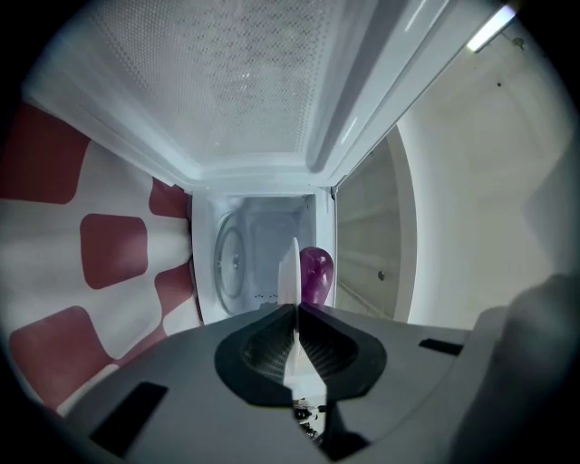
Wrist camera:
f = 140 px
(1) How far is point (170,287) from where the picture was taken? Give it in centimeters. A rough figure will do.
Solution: Point (170,287) sits about 15 cm away.
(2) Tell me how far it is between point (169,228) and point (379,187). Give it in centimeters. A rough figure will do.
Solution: Somewhere around 349 cm.
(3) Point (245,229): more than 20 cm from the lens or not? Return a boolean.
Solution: True
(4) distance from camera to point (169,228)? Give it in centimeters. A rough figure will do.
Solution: Close to 16 cm.
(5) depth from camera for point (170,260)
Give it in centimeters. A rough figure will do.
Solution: I'd estimate 16 cm.
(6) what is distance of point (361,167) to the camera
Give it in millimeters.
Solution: It's roughly 3219 mm from the lens.
